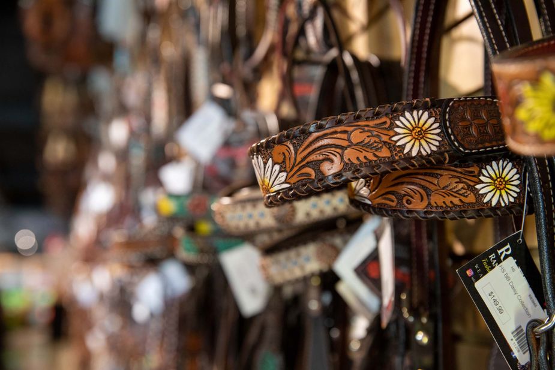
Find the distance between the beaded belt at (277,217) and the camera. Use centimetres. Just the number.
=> 78.2
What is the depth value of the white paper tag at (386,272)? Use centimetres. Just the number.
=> 70.9
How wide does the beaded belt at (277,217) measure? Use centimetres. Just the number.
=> 4.3
